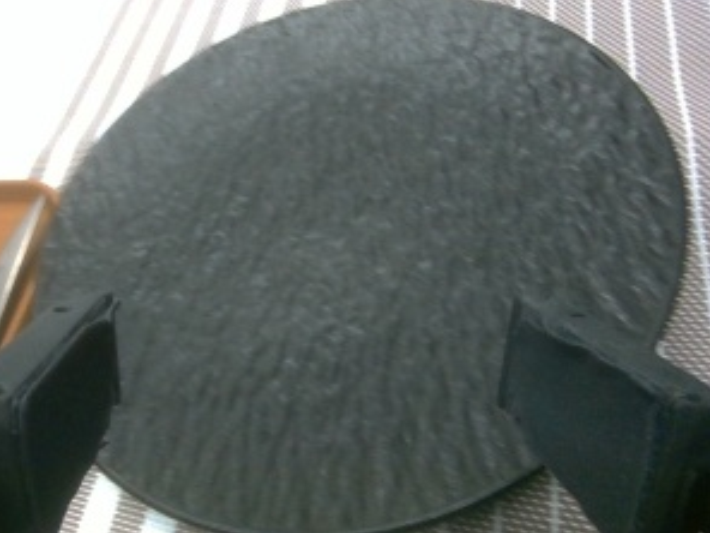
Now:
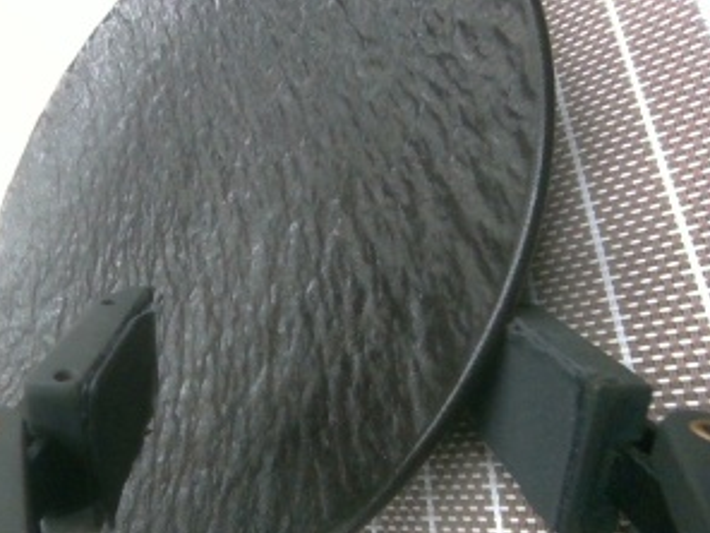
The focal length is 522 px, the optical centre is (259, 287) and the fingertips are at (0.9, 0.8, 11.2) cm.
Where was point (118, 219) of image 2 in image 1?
[229, 196]
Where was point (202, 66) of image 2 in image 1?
[353, 103]
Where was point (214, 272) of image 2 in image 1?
[334, 276]
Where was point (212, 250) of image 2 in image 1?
[334, 257]
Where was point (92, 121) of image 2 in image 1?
[220, 101]
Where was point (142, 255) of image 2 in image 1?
[253, 236]
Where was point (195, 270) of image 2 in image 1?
[313, 268]
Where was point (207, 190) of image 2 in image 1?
[338, 206]
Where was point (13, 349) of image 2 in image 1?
[83, 272]
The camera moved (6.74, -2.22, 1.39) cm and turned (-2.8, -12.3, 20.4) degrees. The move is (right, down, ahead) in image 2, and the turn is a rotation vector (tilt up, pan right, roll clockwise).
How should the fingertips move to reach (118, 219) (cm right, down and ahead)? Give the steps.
Same point in image 1: (229, 196)
Lens distortion: small
Corrected for the turn = (229, 196) rotated by (2.8, 12.3, -20.4) degrees = (305, 166)
Disparity in x = 305 - 118 = 187 px
Pixels from centre = 305 - 259 = 46 px
Depth = (focal length * move right - pixels from centre * move ahead) / disparity = (522 * 6.74 - 46 * 1.39) / 187 = (3518.28 - 63.94) / 187 = 3454.34 / 187 = 18.5 cm
Right of the camera = (x - centre x) * depth / focal length = (118 - 259) * 18.5 / 522 = -5.0 cm
Down from the camera = (y - centre y) * depth / focal length = (219 - 287) * 18.5 / 522 = -2.4 cm
Offset = (right, down, depth) - fingertips = (-5.0, -2.4, 18.5) - (0.9, 0.8, 11.2) = (-5.9, -3.2, 7.3) cm
Would the fingertips close on that exact spot? no
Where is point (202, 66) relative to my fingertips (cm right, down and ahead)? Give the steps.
Same point in image 1: (353, 103)
Lens distortion: small
Corrected for the turn = (353, 103) rotated by (2.8, 12.3, -20.4) degrees = (394, 21)
Disparity in x = 394 - 202 = 192 px
Pixels from centre = 394 - 259 = 135 px
Depth = (focal length * move right - pixels from centre * move ahead) / disparity = (522 * 6.74 - 135 * 1.39) / 192 = (3518.28 - 187.65) / 192 = 3330.63 / 192 = 17.3 cm
Right of the camera = (x - centre x) * depth / focal length = (202 - 259) * 17.3 / 522 = -1.9 cm
Down from the camera = (y - centre y) * depth / focal length = (66 - 287) * 17.3 / 522 = -7.3 cm
Offset = (right, down, depth) - fingertips = (-1.9, -7.3, 17.3) - (0.9, 0.8, 11.2) = (-2.8, -8.1, 6.1) cm
Would the fingertips close on that exact spot? no
